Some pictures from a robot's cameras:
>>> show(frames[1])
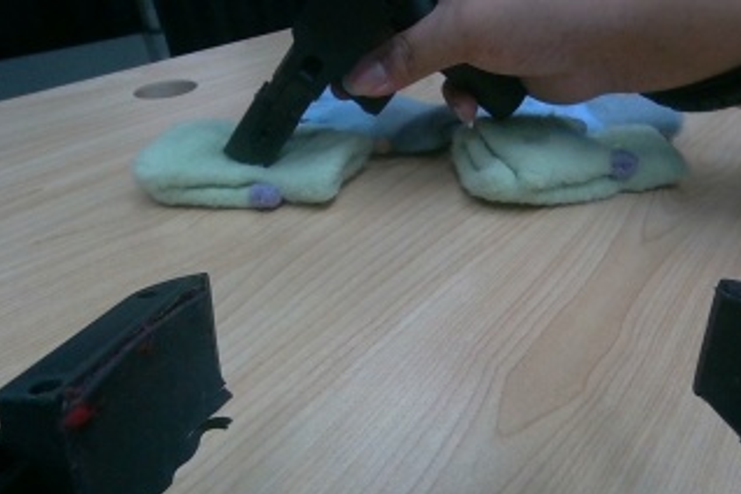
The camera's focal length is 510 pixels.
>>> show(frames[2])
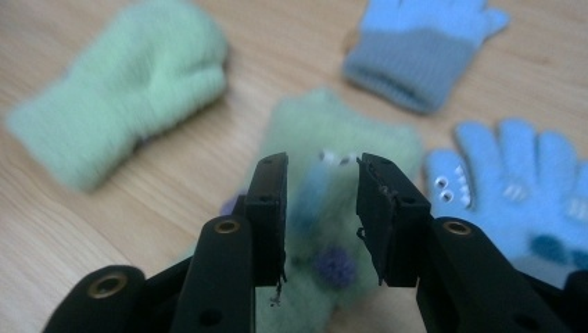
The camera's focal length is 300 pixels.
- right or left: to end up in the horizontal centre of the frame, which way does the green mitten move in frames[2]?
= right
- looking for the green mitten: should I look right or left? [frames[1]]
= right
